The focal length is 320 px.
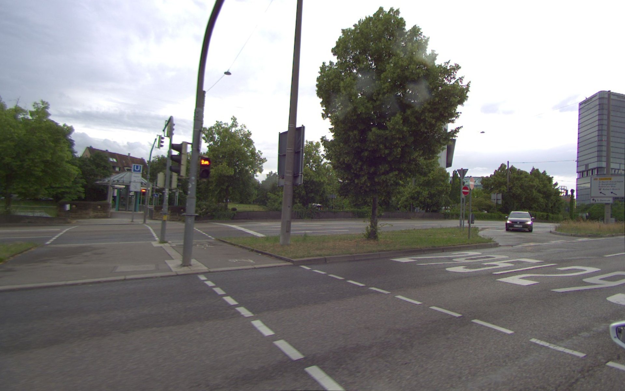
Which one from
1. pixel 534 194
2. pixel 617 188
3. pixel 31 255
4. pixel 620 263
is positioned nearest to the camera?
pixel 620 263

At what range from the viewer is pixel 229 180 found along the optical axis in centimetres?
3049

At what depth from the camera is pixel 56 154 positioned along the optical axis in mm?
24253

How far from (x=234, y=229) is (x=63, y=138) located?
50.4ft

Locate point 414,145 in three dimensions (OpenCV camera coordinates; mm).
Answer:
(3801, -1940, 12251)

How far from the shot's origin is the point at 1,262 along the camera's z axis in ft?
27.4

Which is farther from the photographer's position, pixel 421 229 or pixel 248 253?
pixel 421 229

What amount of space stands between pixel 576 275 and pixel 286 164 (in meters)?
9.27

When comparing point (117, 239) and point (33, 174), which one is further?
point (33, 174)

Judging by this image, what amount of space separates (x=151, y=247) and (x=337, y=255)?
7.08 m

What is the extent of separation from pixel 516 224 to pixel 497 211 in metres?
36.5

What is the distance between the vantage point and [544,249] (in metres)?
11.8

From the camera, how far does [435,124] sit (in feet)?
37.0

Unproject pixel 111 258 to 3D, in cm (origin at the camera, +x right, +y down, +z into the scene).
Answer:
(-572, 164, 901)

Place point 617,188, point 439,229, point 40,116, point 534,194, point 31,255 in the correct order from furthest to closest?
point 534,194
point 617,188
point 40,116
point 439,229
point 31,255

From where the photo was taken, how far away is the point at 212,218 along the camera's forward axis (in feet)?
95.3

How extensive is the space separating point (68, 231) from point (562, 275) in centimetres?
2076

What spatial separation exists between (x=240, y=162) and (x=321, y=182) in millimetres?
9189

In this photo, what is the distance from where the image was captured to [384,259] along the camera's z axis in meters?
9.55

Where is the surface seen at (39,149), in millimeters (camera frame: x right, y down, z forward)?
(-20031, -3389, 23303)

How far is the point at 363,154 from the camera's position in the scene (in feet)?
40.7

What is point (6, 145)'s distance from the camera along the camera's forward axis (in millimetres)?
21205

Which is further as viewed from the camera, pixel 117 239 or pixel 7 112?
pixel 7 112
